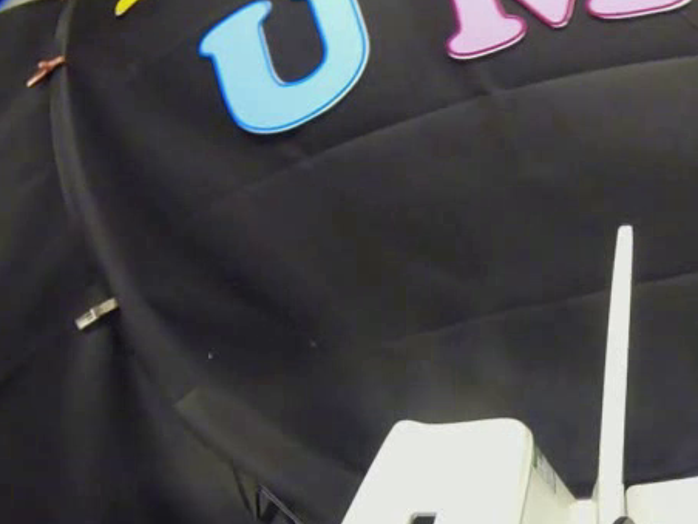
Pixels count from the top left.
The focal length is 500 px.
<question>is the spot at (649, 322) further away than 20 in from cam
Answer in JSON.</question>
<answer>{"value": true}</answer>
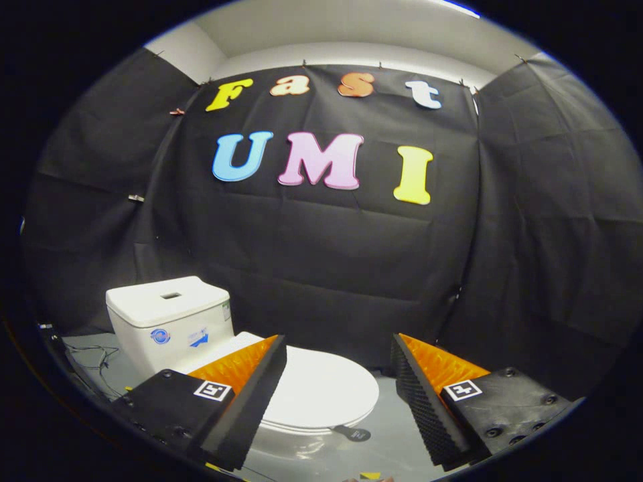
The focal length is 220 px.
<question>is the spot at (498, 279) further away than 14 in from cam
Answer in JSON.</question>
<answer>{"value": true}</answer>
